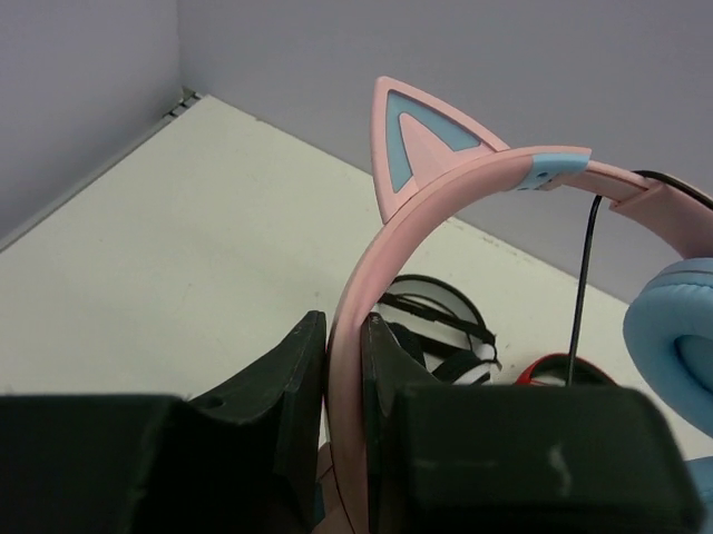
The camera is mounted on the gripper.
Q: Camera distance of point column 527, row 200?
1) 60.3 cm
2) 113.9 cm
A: 1)
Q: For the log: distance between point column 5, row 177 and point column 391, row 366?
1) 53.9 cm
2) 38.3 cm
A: 1)
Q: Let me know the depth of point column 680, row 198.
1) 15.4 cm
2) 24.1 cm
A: 1)
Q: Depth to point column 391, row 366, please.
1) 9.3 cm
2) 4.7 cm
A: 1)
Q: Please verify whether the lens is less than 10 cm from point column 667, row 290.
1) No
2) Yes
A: 1)
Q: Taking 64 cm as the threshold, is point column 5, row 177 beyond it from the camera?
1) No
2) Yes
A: 1)
